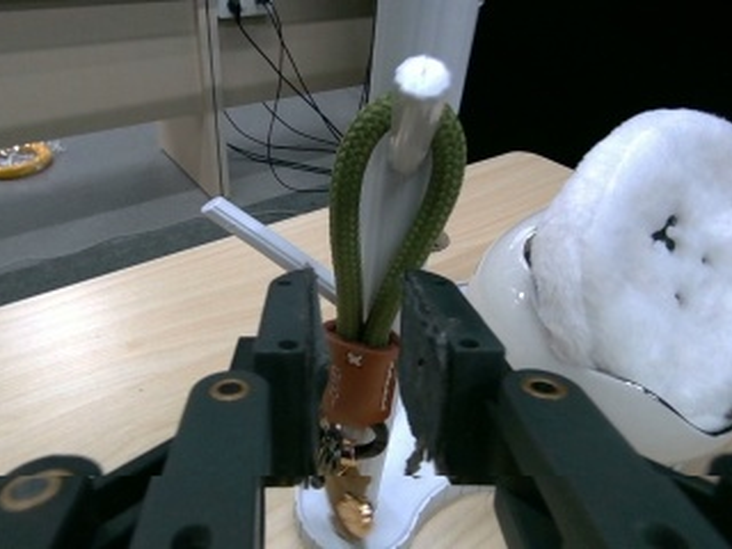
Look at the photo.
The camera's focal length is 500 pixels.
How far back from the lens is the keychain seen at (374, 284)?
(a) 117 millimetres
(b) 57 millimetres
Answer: a
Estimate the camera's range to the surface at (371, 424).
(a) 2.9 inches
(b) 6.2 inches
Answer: b
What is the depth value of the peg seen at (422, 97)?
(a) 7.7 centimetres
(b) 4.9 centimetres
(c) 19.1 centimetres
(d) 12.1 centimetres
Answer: a
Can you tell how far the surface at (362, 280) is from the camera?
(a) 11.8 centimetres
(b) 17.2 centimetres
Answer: a
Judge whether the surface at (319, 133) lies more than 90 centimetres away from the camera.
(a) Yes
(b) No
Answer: a
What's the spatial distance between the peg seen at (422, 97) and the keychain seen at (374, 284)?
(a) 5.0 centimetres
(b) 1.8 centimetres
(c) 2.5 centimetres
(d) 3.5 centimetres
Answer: a
